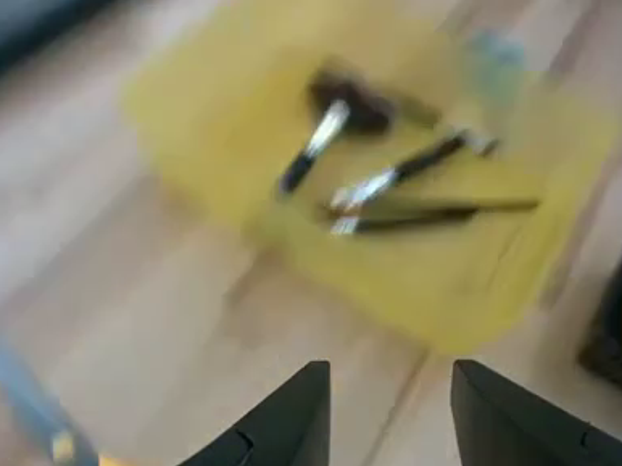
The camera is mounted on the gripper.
[request] If the left and right halves of the photo were swapped, would the part of the yellow tray near [445, 281] end up in the right half?
[reply] No.
[request] Which vertical edge of the frame is the closest one to the yellow tray near [445, 281], left or right?
[reply] Right.
